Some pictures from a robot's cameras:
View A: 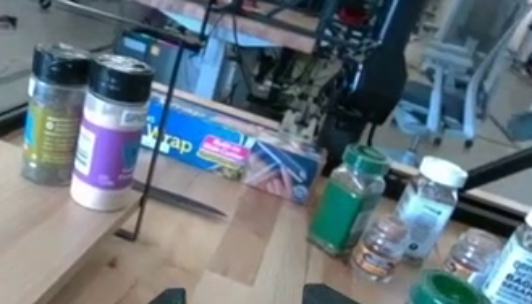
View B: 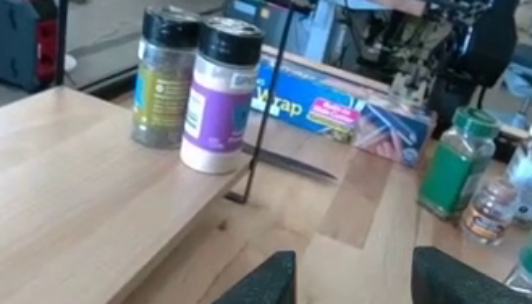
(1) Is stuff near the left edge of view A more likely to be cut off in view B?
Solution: no
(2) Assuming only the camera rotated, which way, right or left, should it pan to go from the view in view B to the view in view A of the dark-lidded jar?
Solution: right
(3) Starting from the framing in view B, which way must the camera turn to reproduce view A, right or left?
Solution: right
